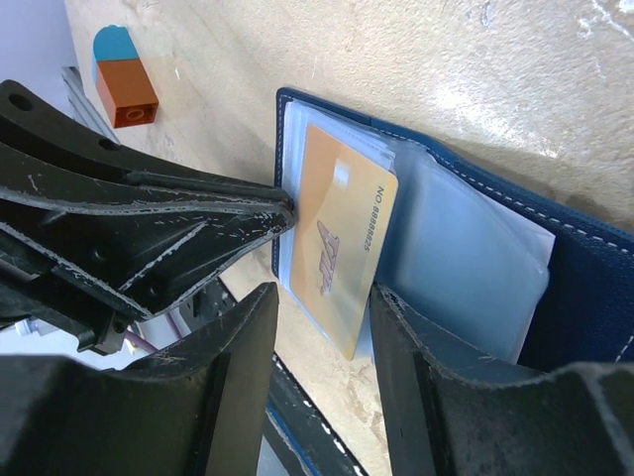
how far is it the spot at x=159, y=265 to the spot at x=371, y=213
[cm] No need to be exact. 10
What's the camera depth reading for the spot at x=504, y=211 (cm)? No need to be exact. 10
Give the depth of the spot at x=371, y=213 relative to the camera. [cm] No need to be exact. 13
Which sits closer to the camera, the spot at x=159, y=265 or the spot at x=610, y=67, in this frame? spot at x=610, y=67
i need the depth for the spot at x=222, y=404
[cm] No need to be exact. 7
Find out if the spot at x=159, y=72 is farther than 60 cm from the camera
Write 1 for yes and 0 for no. 0
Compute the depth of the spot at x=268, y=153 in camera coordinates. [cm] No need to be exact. 20
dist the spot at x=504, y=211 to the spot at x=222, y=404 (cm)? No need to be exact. 8
